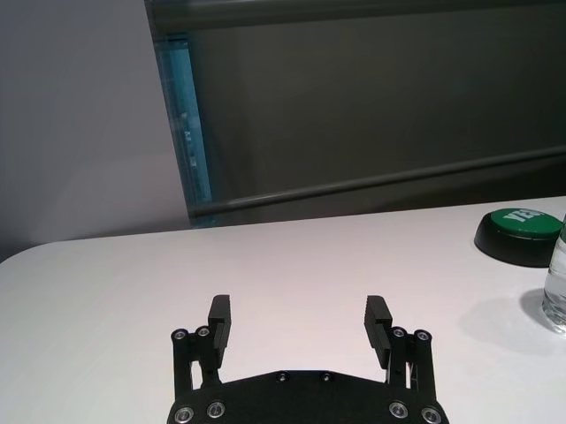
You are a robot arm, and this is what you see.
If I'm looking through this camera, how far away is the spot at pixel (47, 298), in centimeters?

Somewhere near 38.0 centimeters.

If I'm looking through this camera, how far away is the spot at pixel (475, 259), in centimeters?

Somewhere near 37.3 centimeters.

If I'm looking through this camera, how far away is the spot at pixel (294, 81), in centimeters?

Somewhere near 62.1 centimeters.

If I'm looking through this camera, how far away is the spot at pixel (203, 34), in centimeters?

Somewhere near 55.4 centimeters.

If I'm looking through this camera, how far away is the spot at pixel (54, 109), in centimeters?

Somewhere near 45.7 centimeters.

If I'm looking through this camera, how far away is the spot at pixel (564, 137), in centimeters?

Somewhere near 81.6 centimeters.

